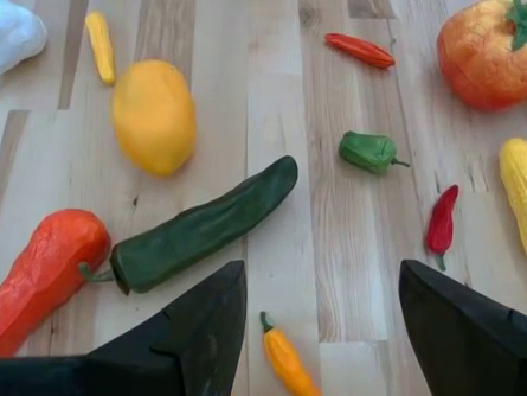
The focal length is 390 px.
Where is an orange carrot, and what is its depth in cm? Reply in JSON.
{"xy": [29, 282], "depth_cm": 21.3}
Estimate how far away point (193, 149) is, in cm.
28.0
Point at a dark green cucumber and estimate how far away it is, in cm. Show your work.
Position in the image: (203, 225)
Opposite edges: (104, 282), (296, 181)
Apparent size = √((296 - 104)² + (282 - 181)²) = 217 px
Physical size ≈ 13.4 cm
Depth = focal length · physical size / apparent size = 390 · 13.4 / 217 = 24.1 cm
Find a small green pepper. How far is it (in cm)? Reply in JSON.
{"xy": [370, 151], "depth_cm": 26.2}
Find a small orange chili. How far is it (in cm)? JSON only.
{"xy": [288, 359], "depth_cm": 22.3}
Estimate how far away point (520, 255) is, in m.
0.263
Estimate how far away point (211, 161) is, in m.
0.277
